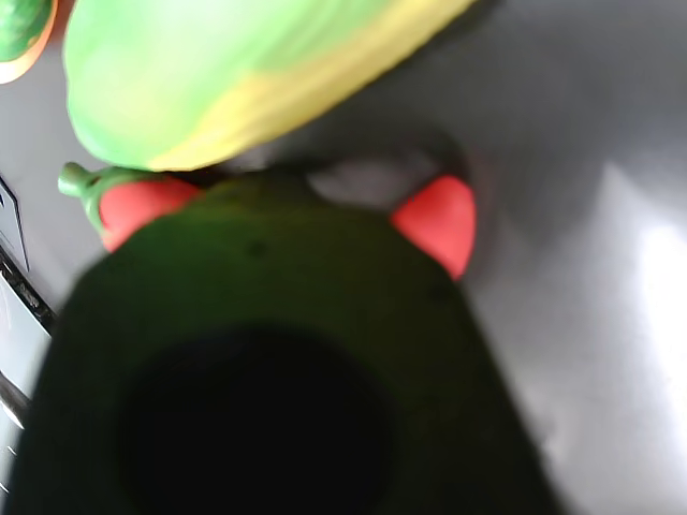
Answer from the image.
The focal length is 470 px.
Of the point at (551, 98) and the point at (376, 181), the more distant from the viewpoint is the point at (376, 181).
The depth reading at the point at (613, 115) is 6.4 cm.
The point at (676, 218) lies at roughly 6.7 cm from the camera.
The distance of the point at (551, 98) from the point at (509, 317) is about 5.8 cm.
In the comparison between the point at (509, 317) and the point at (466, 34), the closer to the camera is the point at (466, 34).
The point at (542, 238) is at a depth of 8.9 cm.
